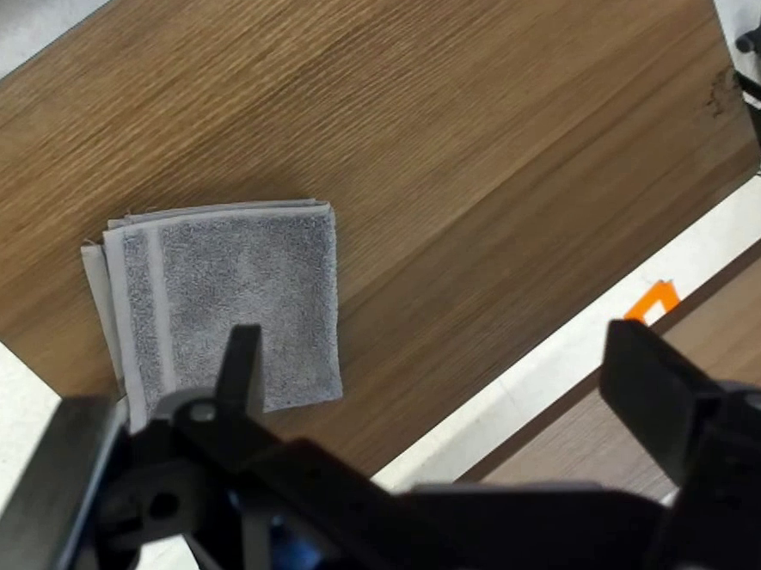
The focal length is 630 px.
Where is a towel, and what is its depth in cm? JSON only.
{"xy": [242, 284], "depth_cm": 46.1}
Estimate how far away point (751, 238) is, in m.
1.50
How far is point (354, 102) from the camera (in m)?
0.46
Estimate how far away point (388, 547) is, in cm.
7.4
